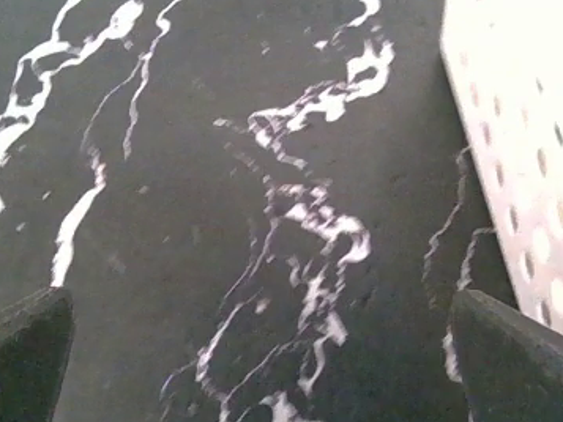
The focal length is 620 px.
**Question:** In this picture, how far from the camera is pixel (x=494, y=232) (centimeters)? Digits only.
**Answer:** 20.7

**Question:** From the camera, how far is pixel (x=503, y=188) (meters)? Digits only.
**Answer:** 0.191

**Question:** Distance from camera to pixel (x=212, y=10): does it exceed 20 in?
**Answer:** no

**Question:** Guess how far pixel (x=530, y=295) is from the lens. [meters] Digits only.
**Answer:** 0.181

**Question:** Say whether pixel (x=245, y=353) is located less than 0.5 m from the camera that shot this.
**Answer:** yes

